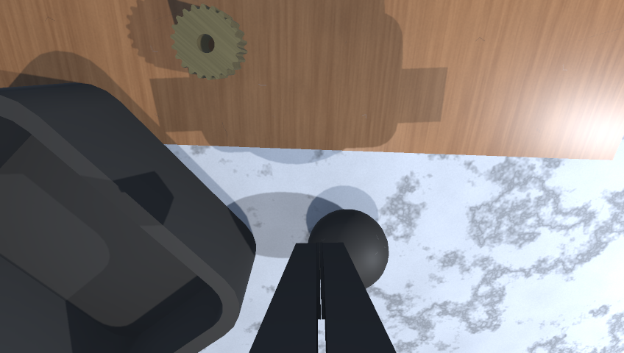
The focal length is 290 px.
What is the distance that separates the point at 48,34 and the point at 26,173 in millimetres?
66

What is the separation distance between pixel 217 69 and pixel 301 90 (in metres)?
0.037

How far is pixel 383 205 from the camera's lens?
0.497 ft

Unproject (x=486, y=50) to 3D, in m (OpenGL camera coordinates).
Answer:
(0.076, 0.055, -0.125)

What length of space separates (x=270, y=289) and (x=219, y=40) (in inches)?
5.26

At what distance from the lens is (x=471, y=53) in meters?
0.125

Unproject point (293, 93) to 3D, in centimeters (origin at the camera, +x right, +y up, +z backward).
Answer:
(-0.8, 3.8, -13.0)

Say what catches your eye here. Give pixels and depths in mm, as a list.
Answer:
- ball [356,240]: 121 mm
- gear [199,40]: 111 mm
- tray [96,251]: 155 mm

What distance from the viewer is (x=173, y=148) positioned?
139 mm

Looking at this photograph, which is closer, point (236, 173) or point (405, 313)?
point (236, 173)

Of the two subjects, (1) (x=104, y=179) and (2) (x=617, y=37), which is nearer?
(1) (x=104, y=179)

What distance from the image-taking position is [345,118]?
0.134 metres

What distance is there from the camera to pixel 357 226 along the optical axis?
4.90 inches

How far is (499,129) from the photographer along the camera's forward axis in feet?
0.451

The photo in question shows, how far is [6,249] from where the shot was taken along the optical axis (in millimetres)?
154

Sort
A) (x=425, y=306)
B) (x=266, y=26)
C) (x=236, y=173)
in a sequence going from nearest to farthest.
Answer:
(x=266, y=26)
(x=236, y=173)
(x=425, y=306)

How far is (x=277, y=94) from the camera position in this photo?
130mm
